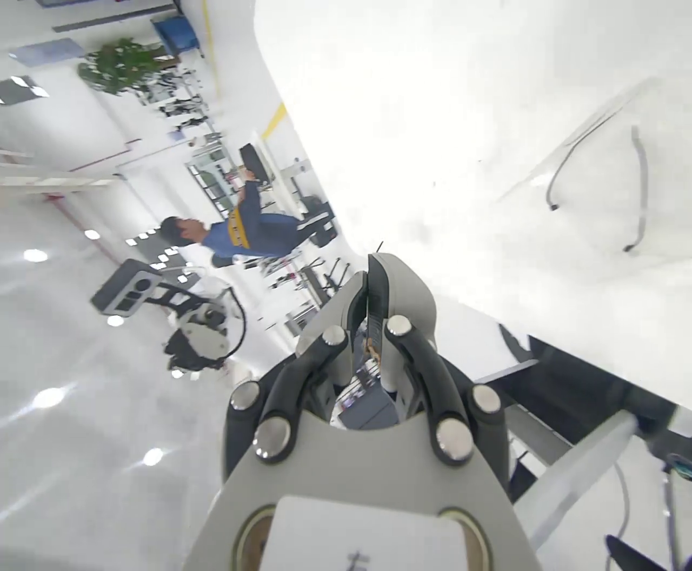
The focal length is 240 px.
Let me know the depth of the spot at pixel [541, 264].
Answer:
Around 249 mm
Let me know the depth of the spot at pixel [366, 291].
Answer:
Around 110 mm
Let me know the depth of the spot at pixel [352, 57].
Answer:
Around 320 mm
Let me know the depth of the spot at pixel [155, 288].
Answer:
Around 323 mm
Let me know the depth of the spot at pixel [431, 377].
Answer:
Around 70 mm
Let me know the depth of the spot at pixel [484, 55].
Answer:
Around 194 mm
